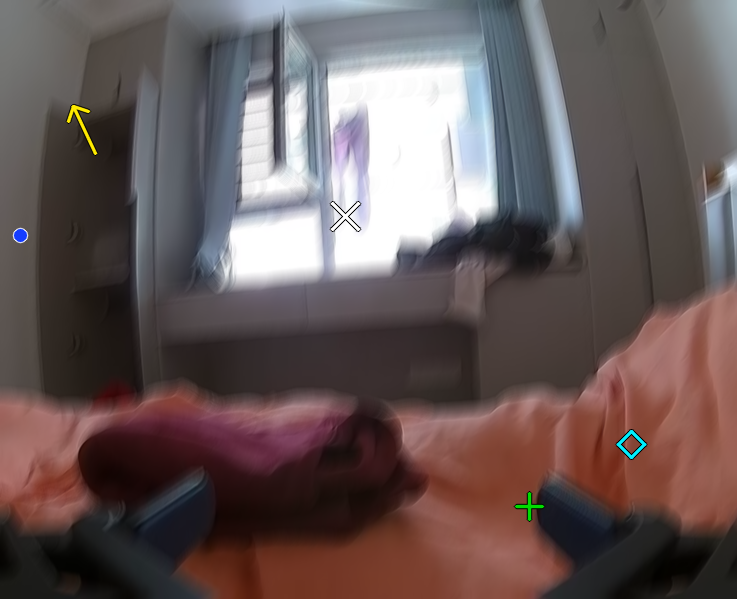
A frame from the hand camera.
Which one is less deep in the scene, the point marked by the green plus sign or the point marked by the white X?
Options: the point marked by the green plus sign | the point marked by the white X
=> the point marked by the green plus sign
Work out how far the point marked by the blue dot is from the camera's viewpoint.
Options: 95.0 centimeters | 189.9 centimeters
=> 189.9 centimeters
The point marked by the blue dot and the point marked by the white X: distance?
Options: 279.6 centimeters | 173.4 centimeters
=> 173.4 centimeters
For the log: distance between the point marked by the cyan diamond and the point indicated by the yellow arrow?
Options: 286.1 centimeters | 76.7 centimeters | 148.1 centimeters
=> 286.1 centimeters
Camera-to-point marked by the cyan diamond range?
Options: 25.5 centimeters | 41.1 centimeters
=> 41.1 centimeters
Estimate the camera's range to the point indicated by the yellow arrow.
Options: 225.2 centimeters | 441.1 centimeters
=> 225.2 centimeters
